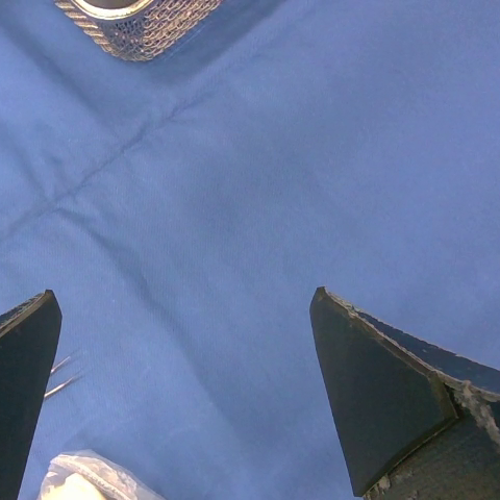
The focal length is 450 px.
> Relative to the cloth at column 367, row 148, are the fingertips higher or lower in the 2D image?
lower
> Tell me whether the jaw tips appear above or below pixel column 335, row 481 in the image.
above
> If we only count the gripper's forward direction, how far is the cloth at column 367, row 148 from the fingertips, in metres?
0.150 m
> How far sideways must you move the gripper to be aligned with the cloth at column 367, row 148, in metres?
0.115 m right
